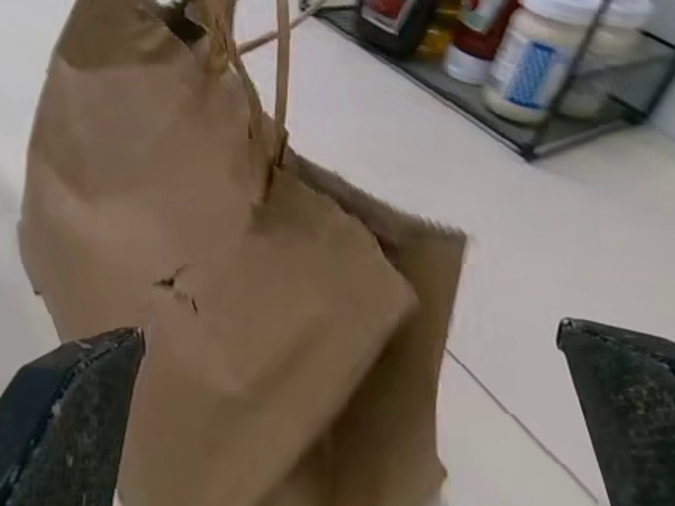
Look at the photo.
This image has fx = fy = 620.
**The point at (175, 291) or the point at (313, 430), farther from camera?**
point at (175, 291)

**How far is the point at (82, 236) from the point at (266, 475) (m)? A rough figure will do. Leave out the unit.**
0.13

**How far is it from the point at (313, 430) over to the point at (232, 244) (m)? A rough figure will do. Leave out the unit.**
0.06

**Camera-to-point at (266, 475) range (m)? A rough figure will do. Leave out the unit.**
0.17

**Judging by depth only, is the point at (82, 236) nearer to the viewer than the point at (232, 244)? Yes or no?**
no

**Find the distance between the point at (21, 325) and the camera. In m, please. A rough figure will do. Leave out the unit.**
0.26

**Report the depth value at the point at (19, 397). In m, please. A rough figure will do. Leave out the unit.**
0.07

